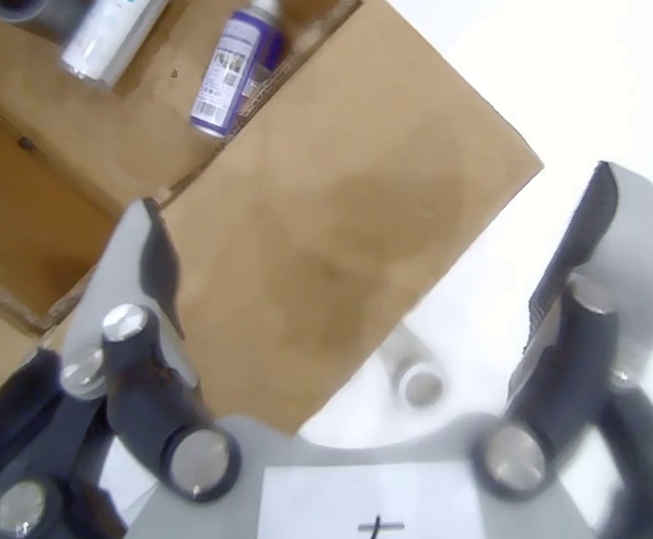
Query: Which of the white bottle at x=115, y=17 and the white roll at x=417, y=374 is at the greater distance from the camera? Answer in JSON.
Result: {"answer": "white roll"}
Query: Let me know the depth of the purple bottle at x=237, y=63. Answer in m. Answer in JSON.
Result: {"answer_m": 0.286}
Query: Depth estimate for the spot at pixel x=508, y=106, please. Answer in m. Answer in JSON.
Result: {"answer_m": 0.342}
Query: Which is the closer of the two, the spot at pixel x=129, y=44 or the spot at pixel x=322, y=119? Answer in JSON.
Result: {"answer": "spot at pixel x=322, y=119"}
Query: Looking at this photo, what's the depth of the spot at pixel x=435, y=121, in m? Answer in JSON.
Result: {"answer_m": 0.188}
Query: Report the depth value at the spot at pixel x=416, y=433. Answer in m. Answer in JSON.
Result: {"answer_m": 0.417}
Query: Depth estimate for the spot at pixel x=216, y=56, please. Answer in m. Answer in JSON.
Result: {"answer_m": 0.290}
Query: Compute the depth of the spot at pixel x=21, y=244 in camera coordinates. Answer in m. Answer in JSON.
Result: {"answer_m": 0.247}
